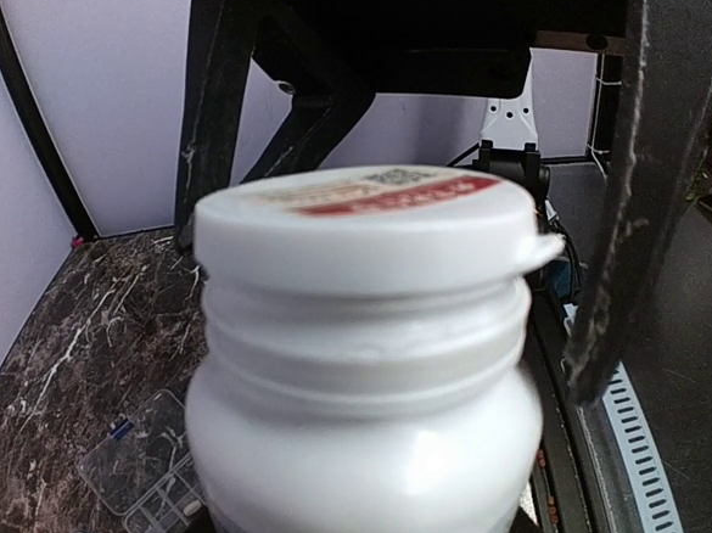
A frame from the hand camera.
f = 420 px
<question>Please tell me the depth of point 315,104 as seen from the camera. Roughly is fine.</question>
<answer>It's about 0.12m away.</answer>
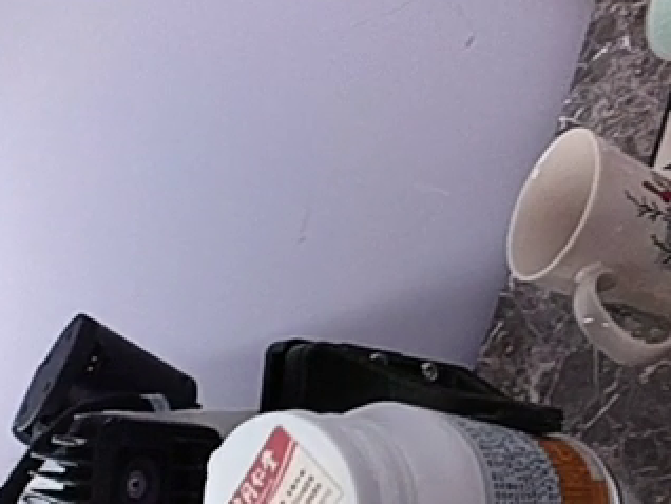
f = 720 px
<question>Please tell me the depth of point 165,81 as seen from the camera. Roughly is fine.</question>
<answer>It's about 0.73m away.</answer>
